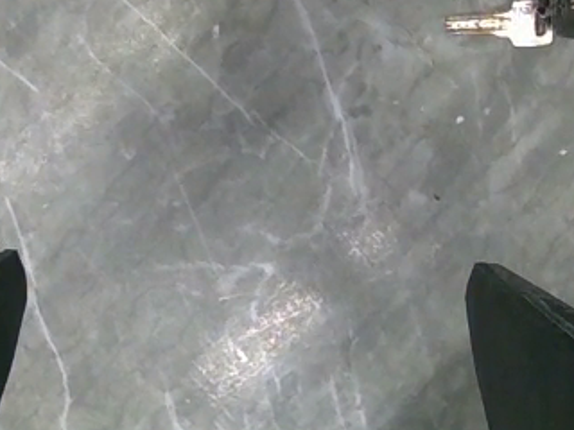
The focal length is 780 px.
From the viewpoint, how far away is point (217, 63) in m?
0.286

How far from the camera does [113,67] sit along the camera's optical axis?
0.283m

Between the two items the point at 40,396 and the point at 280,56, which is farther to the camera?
the point at 40,396

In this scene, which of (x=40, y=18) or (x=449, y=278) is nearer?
(x=40, y=18)

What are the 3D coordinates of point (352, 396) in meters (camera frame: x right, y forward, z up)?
(0.027, 0.321, -0.074)

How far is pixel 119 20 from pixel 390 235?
132mm

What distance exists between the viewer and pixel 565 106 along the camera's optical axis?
0.302m

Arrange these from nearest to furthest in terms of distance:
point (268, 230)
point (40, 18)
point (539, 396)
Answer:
point (539, 396), point (40, 18), point (268, 230)

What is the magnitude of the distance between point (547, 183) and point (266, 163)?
0.369 ft

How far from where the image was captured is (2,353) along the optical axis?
0.463 ft

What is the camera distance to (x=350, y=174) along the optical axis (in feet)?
0.984

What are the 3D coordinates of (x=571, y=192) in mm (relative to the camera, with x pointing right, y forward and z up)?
(113, 310, 9)

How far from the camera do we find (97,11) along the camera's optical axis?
0.278m

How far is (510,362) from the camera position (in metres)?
0.124

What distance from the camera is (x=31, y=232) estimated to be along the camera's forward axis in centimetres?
29.3

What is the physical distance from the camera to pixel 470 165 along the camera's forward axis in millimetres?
304

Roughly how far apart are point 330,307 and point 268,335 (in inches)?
1.08

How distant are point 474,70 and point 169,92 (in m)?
0.116

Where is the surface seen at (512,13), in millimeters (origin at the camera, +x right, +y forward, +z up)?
(85, 291, 76)

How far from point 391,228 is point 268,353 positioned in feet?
0.231

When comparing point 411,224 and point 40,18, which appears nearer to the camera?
point 40,18

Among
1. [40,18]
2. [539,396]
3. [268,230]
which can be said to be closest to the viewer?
[539,396]

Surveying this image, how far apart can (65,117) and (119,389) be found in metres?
0.110
